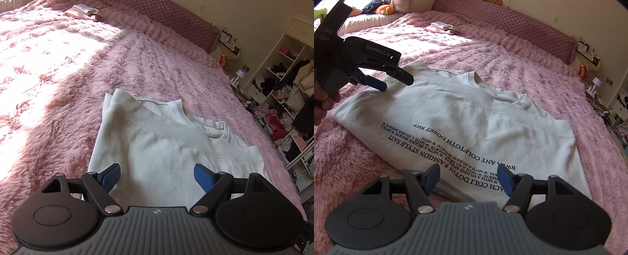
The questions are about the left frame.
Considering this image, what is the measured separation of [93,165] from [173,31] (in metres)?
1.759

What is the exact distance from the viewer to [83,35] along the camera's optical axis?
1.511ft

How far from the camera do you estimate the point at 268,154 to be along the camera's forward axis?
53.7 cm

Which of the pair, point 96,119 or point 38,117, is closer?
point 38,117

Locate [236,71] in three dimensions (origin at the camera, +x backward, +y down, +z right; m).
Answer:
(-2.227, -0.989, 1.391)

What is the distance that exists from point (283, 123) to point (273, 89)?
0.660 meters

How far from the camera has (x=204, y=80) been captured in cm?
85.4

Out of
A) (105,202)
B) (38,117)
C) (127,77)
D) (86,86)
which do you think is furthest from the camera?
(127,77)

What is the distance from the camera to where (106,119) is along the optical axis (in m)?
0.196

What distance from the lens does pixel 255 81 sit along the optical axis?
90.47 inches

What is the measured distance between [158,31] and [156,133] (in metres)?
1.324

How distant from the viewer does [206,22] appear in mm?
1548

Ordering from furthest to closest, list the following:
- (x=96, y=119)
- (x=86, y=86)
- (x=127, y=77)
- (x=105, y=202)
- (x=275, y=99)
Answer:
(x=275, y=99)
(x=127, y=77)
(x=86, y=86)
(x=96, y=119)
(x=105, y=202)

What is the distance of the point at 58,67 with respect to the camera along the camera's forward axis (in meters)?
0.244

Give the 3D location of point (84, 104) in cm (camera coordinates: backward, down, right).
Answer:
(-21.9, -3.7, -11.6)

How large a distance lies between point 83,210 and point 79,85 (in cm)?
24.7

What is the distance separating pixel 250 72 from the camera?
2.261 meters

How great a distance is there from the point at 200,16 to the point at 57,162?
7.596 feet

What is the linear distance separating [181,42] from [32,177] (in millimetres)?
1628

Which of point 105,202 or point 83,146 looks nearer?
point 105,202

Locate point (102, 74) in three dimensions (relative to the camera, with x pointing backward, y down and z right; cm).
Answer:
(-31.1, -12.1, -12.3)

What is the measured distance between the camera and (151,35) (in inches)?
46.28

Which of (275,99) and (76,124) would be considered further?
(275,99)
